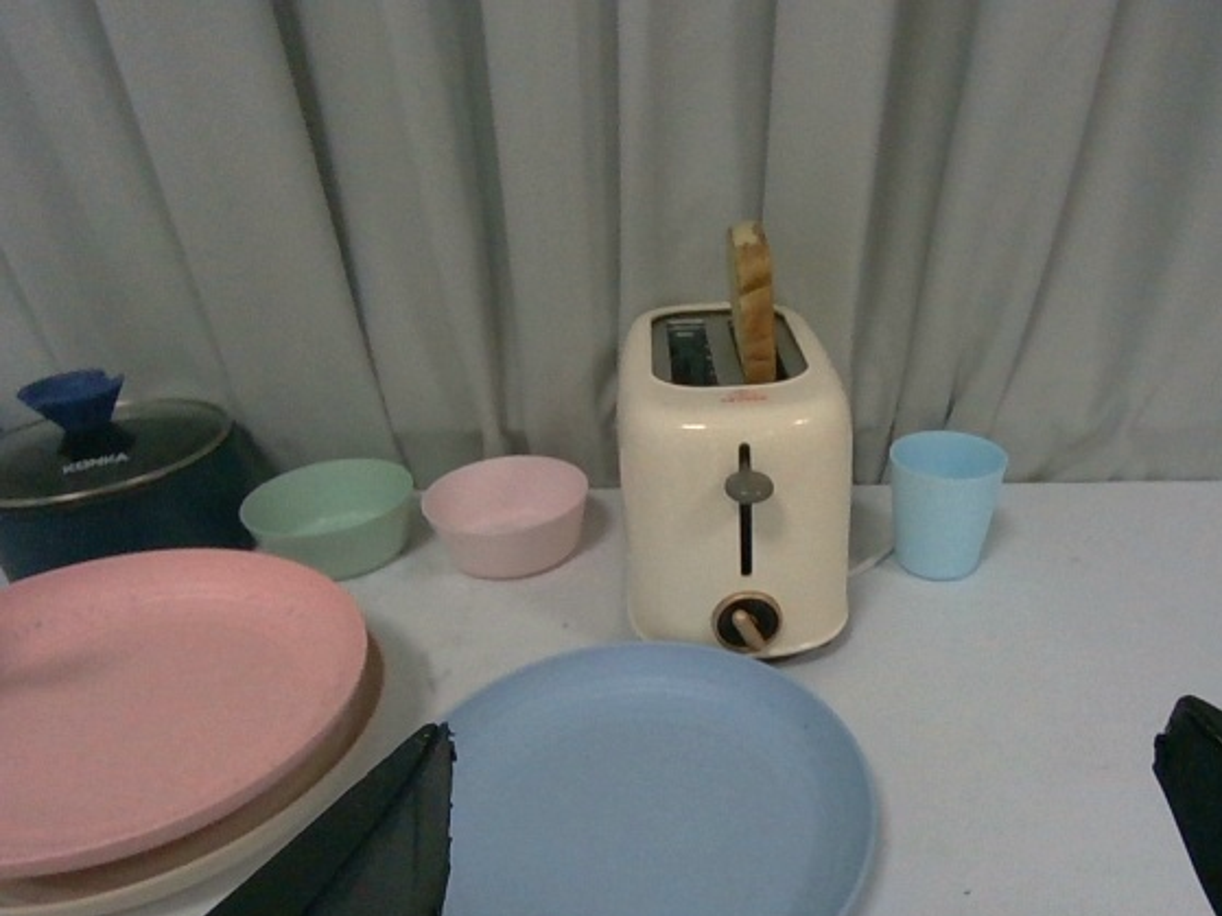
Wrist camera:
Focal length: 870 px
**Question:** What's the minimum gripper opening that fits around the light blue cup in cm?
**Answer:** 7cm

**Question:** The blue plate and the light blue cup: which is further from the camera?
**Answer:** the light blue cup

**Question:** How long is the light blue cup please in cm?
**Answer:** 10cm

